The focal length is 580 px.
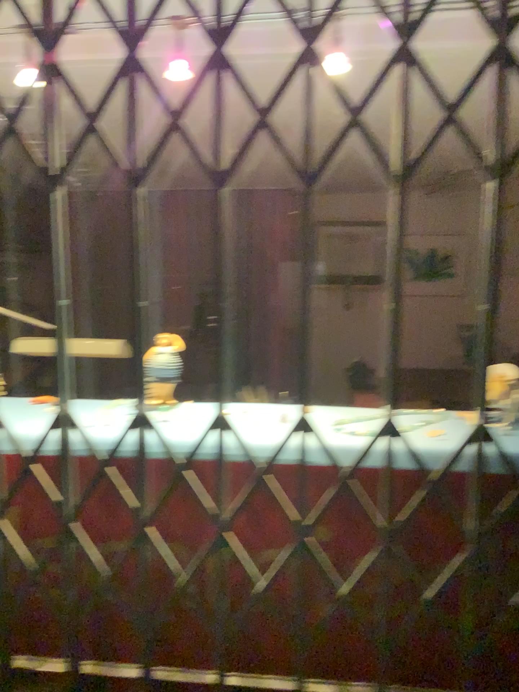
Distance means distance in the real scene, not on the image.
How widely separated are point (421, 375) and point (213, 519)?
2771 mm

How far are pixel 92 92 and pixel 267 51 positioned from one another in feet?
1.82

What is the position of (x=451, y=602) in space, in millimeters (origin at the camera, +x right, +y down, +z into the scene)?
(365, 500, 1090)

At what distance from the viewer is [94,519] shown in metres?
1.13

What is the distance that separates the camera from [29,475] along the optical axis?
45.3 inches

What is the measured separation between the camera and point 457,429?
119 centimetres

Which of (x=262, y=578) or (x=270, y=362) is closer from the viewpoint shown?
(x=262, y=578)

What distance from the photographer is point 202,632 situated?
1.18m

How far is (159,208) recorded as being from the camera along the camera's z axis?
14.1 feet

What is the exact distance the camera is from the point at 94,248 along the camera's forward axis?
4.27 metres

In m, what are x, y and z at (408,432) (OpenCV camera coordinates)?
(0.30, 0.19, 1.15)

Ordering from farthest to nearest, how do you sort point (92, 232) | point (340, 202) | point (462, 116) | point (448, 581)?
point (340, 202)
point (92, 232)
point (462, 116)
point (448, 581)

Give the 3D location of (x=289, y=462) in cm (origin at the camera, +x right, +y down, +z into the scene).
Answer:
(6, 24, 113)

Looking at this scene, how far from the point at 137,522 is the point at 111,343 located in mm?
3365

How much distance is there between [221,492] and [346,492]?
0.25 meters

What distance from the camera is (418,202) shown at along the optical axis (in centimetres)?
453

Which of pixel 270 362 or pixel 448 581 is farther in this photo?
pixel 270 362

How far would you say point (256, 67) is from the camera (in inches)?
68.6

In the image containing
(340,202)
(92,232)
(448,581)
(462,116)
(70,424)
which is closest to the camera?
(448,581)

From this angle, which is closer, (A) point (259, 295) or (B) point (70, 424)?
(B) point (70, 424)

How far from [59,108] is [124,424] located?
1.52m

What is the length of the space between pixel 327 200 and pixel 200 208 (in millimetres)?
1051

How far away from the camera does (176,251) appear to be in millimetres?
4320
